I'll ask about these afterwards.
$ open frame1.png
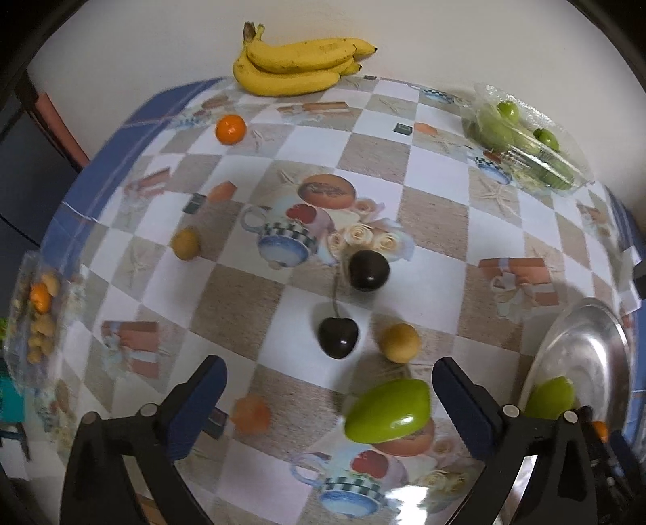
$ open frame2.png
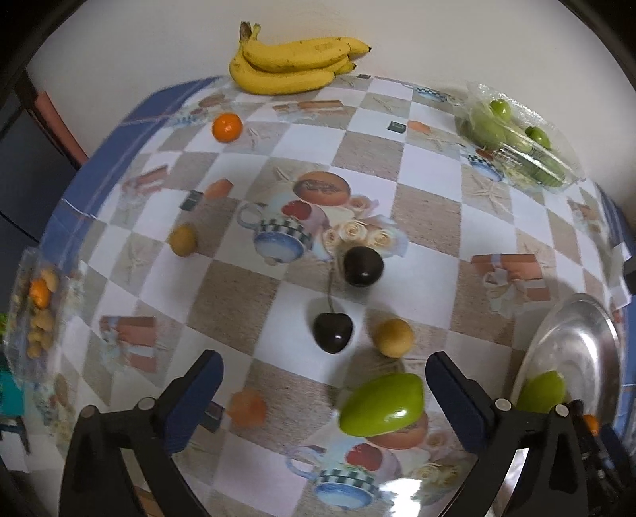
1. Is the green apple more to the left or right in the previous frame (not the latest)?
right
